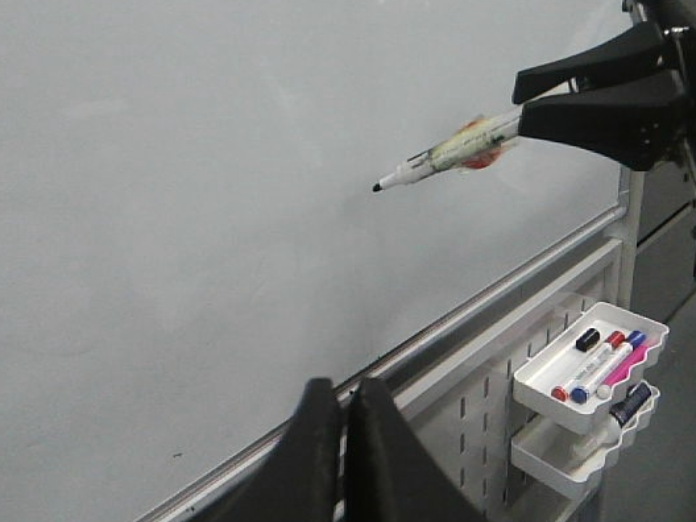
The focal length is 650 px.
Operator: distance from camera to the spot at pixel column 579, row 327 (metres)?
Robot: 0.756
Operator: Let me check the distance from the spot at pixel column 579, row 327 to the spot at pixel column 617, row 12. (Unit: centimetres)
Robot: 34.2
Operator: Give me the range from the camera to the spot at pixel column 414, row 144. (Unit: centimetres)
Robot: 45.5
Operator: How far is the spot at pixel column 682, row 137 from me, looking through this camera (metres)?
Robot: 0.319
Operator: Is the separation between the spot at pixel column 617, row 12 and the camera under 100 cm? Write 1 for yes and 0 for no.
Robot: 1
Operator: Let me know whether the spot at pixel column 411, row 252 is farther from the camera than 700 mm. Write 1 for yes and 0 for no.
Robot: 0
